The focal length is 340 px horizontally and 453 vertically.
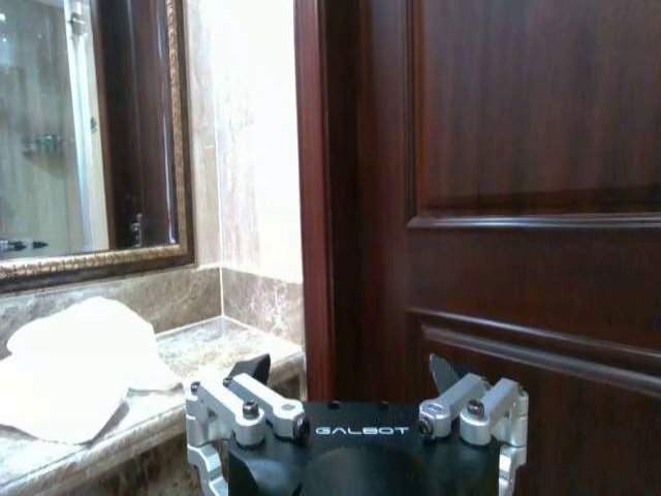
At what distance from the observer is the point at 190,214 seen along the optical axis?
948 millimetres

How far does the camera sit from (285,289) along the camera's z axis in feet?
2.688

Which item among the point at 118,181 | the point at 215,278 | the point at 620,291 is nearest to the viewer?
the point at 620,291

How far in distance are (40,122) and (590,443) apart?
125.55 inches

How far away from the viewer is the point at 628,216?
0.474 meters

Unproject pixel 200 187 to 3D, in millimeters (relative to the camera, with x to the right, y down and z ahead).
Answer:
(-391, -142, 988)

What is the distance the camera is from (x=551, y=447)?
0.564 m

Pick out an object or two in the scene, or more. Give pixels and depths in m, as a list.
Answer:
- counter (222, 345): 0.824 m
- door (515, 186): 0.570 m
- towel (77, 357): 0.603 m

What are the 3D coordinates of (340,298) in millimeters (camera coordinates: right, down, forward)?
(14, 77, 754)

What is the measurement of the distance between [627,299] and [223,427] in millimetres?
576

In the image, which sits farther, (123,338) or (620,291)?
(123,338)

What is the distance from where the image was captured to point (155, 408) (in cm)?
57.7

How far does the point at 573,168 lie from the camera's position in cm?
51.3

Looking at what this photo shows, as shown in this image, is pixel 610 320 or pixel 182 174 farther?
pixel 182 174

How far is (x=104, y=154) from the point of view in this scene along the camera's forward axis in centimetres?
172.9

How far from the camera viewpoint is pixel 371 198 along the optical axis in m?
0.768

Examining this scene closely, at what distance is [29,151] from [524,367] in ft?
10.141

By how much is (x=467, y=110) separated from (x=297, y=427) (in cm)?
60.3
